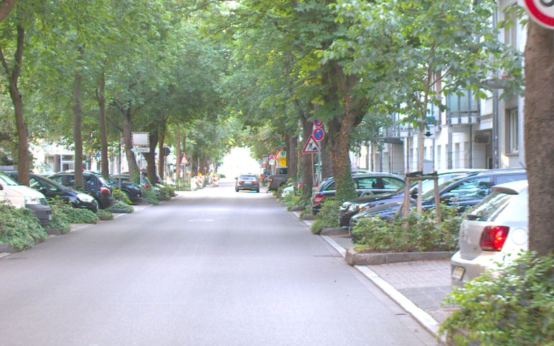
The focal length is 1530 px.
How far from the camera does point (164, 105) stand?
7770 centimetres

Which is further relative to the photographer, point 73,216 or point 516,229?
point 73,216

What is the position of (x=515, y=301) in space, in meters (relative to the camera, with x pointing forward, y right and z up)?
(12.05, 1.87, -1.00)

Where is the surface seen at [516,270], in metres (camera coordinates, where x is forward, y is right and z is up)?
(13.99, 2.18, -0.88)

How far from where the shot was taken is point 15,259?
28246 millimetres

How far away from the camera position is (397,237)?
25.7 meters

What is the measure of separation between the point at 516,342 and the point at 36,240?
21.1 meters

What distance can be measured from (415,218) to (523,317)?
13111 millimetres

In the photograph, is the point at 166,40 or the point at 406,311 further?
the point at 166,40

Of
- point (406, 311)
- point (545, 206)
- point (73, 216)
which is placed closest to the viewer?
point (545, 206)

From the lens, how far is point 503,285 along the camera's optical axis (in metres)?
12.4

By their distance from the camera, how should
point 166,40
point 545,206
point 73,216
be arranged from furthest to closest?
point 166,40, point 73,216, point 545,206

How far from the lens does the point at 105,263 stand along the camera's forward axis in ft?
86.1

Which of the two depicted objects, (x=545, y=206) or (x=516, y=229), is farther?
(x=516, y=229)

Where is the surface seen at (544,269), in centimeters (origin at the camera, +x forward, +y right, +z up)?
(1281, 223, -80)

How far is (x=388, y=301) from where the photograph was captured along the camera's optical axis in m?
18.7

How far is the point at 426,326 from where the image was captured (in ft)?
51.4

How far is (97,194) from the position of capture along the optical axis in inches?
1951

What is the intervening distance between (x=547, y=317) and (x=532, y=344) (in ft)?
2.32

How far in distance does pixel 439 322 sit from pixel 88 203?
34.2m

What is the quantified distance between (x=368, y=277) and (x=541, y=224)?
8146 mm

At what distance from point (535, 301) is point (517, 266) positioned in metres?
1.96

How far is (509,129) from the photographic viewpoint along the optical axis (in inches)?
2035
